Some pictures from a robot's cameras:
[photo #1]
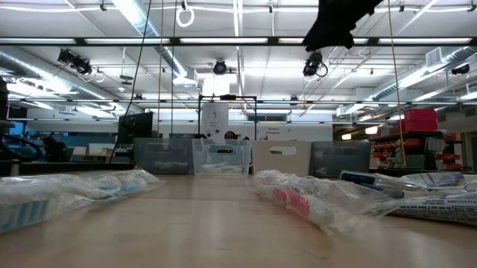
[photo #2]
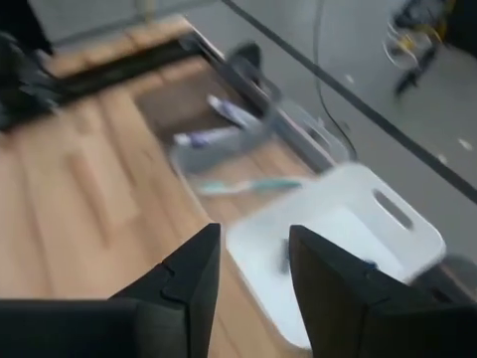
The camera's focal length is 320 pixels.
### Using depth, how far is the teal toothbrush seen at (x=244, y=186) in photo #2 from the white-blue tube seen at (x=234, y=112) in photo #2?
13.9 cm

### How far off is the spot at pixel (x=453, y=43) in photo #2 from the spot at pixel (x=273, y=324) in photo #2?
240.0 cm

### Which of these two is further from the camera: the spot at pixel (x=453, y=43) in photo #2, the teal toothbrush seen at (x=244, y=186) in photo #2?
the spot at pixel (x=453, y=43) in photo #2

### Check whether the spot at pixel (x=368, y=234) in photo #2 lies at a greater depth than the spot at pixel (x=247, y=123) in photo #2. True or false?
false

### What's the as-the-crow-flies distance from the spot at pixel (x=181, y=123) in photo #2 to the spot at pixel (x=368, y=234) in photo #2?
34.3 cm

